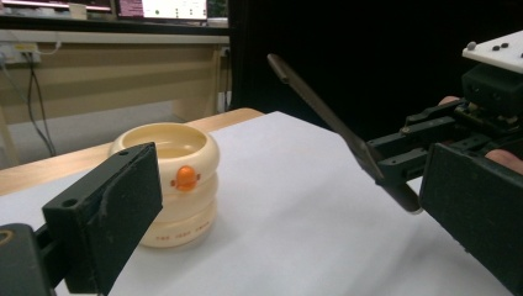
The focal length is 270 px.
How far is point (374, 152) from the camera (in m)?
0.21
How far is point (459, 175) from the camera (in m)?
0.08
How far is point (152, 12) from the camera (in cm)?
174.4
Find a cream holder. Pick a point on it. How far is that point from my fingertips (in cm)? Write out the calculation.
Where the fingertips would meet: at (285, 152), depth ~ 11.2 cm
Cream holder: at (173, 228), depth ~ 25.3 cm
Ahead = object depth - fingertip depth = 25.3 - 11.2 = 14.1 cm
Right of the fingertips ~ -9.3 cm
Down from the fingertips ~ 7.4 cm
Straight-line distance = sqrt(ahead**2 + right**2 + down**2) = sqrt(14.1**2 + (-9.3)**2 + 7.4**2) = 18.4 cm
